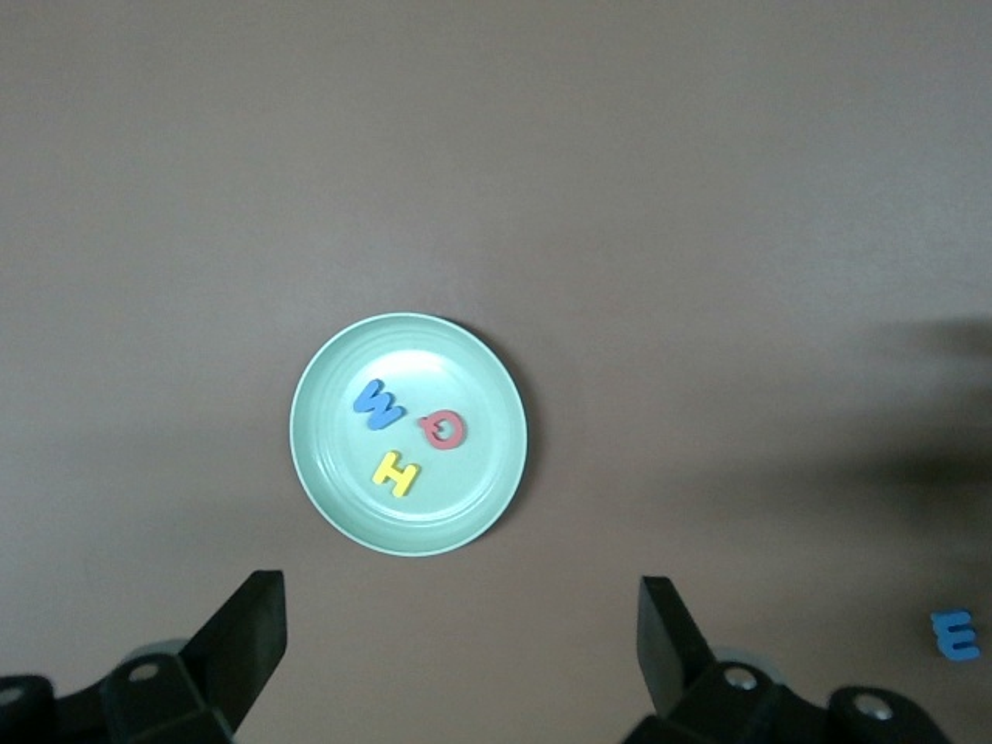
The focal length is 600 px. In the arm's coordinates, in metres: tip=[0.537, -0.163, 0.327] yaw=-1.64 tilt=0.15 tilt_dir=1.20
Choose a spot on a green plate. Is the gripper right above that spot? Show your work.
Green plate: pixel (464, 482)
Where the gripper would land: (549, 436)
Gap right in the image ~ -0.071 m
Gap up in the image ~ -0.038 m
Image right, in the arm's axes = (cos(yaw), sin(yaw)) = (cos(-1.64), sin(-1.64)) = (-0.069, -0.998)
Image up, in the arm's axes = (-sin(yaw), cos(yaw)) = (0.998, -0.069)
Move = gap right * image right + gap up * image up = -0.071 * (-0.069, -0.998) + (-0.038) * (0.998, -0.069) = (-0.033, 0.073) m
Goal = tip + move = (0.537, -0.163) + (-0.033, 0.073) = (0.504, -0.090) m
Distance to move = sqrt((-0.033)**2 + 0.073**2) = 0.080 m
Lined up (within 0.02 m)? 0.080 >= 0.02, so no
